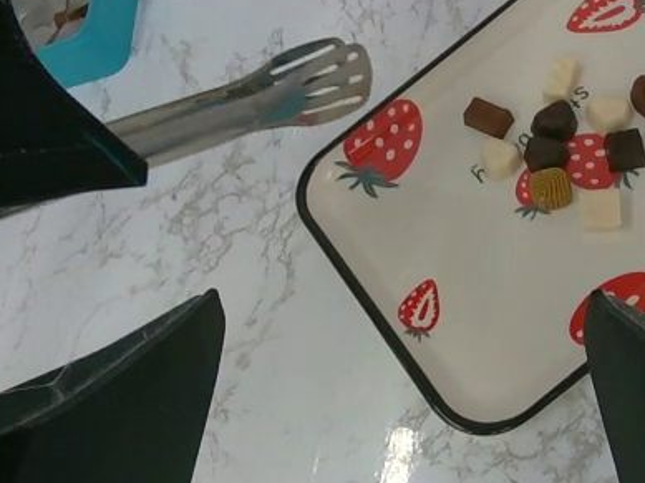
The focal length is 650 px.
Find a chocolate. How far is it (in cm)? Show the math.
Position in the image: (483, 115)
Edge pixels: (467, 109), (508, 127)
Size in pixels = √((508 − 467)² + (127 − 109)²) = 45 px
True size ≈ 3.5 cm
Distance from the camera = focal length × true size ÷ size in pixels = 650 × 3.5 ÷ 45 = 50.6 cm
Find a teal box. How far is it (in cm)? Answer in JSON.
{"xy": [92, 53], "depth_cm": 64.7}
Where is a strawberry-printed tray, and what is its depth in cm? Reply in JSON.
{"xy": [475, 281], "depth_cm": 45.9}
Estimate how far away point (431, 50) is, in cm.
55.7
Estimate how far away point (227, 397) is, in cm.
48.7
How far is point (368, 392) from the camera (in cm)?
45.4
